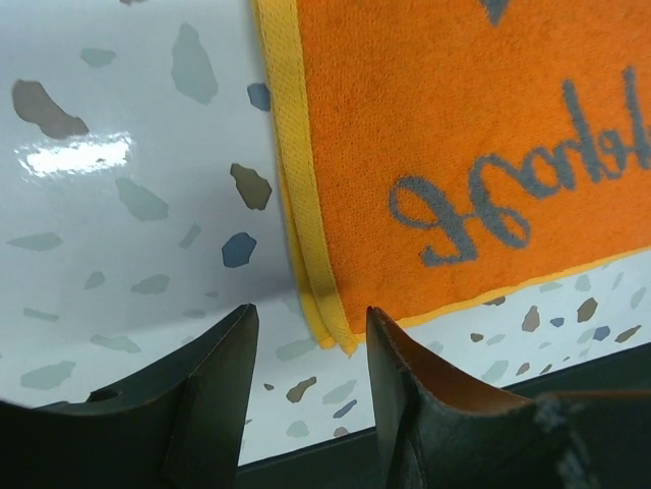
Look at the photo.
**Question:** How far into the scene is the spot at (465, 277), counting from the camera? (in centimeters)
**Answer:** Approximately 18.2cm

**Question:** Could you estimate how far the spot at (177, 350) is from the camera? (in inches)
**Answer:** Approximately 3.9in

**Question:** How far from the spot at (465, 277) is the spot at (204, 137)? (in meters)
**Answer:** Approximately 0.126m

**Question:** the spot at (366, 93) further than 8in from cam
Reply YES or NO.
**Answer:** NO

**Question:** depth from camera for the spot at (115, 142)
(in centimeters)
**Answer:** Approximately 12.1cm

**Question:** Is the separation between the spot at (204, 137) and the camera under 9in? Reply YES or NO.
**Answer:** YES

